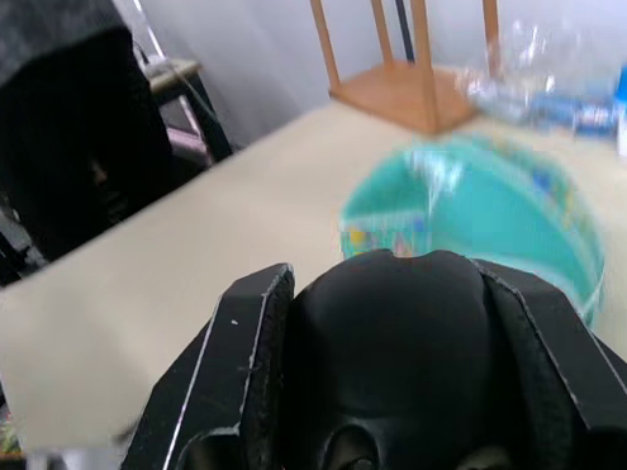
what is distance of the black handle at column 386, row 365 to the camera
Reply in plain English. I'd estimate 6.8 cm.
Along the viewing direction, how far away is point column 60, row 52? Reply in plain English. Looks like 88.4 cm.
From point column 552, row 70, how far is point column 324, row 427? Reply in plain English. roughly 65.0 cm
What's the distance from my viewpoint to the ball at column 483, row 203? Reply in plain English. Looks like 29.1 cm.
